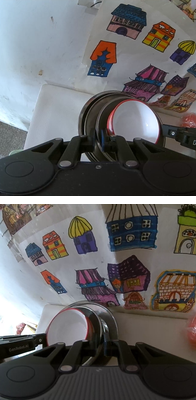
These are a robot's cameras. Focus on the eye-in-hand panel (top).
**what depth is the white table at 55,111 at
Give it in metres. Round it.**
roughly 0.21 m

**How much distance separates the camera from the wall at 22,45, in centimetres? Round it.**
roughly 16 cm

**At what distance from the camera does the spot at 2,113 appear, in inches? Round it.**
roughly 19 in

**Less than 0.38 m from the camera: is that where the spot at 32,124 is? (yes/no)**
yes

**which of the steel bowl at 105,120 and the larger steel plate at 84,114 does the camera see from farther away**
the larger steel plate

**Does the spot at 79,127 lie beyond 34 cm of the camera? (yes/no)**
no

